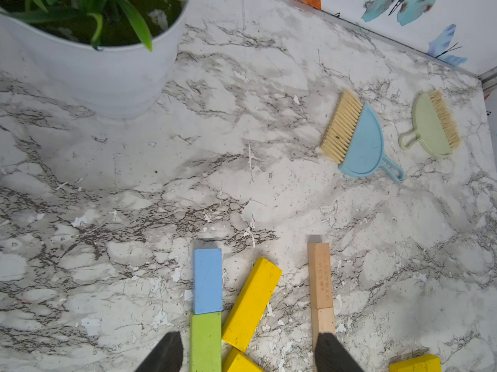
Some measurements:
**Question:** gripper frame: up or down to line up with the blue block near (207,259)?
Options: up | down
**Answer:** down

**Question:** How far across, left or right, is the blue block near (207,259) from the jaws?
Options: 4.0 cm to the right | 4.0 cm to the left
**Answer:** 4.0 cm to the left

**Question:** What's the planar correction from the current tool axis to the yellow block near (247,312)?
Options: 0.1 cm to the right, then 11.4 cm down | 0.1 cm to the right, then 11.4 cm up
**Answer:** 0.1 cm to the right, then 11.4 cm down

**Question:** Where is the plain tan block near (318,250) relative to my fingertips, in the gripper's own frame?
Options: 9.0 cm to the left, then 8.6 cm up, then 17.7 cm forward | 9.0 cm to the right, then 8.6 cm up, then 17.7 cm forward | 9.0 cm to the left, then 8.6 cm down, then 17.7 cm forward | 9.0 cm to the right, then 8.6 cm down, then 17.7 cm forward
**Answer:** 9.0 cm to the right, then 8.6 cm down, then 17.7 cm forward

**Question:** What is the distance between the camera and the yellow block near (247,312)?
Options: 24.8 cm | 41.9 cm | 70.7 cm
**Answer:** 24.8 cm

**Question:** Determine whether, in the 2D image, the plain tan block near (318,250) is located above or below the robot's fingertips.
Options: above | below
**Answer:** above

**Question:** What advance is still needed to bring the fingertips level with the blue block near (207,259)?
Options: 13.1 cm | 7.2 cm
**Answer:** 13.1 cm

